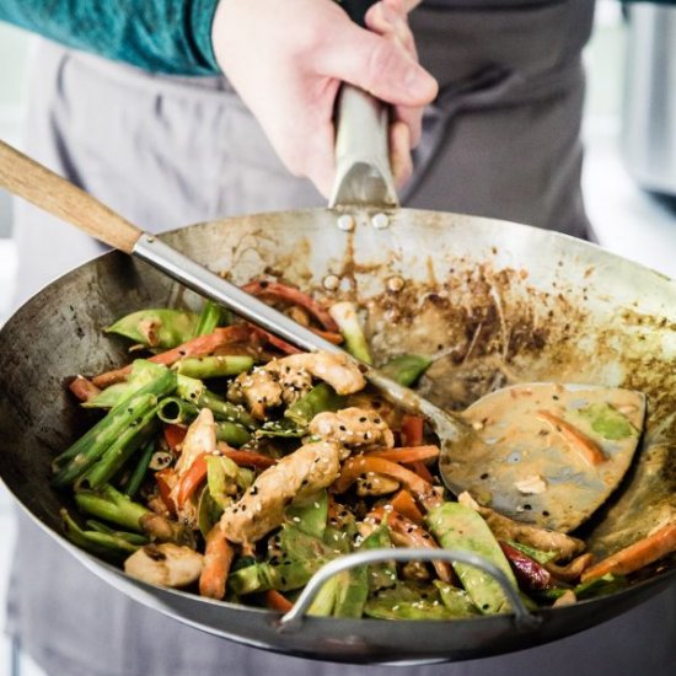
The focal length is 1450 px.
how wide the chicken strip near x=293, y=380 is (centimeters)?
About 2.4 cm
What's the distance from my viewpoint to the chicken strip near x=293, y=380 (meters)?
About 0.797 m
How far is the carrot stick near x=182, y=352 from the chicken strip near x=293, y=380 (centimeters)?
About 6.8 cm
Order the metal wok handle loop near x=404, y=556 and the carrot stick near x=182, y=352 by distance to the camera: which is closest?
The metal wok handle loop
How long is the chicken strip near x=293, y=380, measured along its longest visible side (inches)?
About 2.9 in
